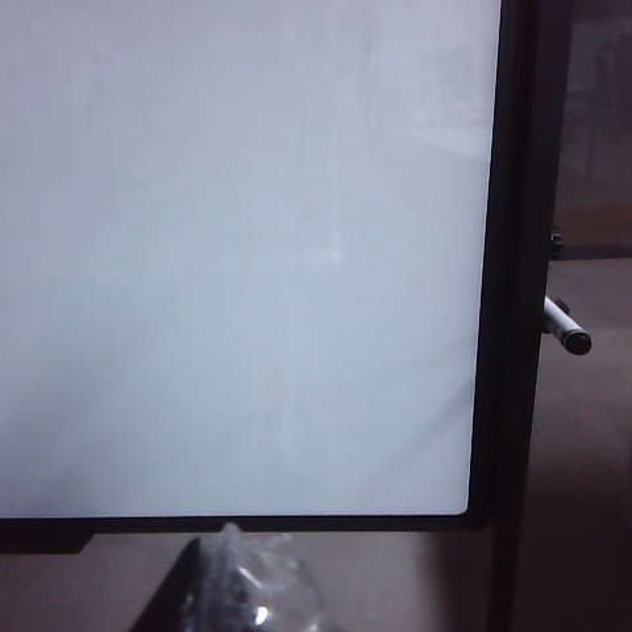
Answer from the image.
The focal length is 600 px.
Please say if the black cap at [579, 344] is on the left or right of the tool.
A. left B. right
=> B.
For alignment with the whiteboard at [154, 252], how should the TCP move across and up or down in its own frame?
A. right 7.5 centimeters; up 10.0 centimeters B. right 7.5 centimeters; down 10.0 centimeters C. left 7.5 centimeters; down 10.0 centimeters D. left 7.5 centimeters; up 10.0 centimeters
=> C.
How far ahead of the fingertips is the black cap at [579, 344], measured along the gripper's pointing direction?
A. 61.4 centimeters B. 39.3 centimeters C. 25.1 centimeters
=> C.
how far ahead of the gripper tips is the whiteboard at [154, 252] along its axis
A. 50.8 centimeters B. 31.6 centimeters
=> B.
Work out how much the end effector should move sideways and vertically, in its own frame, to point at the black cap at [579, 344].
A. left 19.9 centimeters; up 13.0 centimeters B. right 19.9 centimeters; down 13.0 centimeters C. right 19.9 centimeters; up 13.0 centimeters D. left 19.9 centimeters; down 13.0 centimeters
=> B.
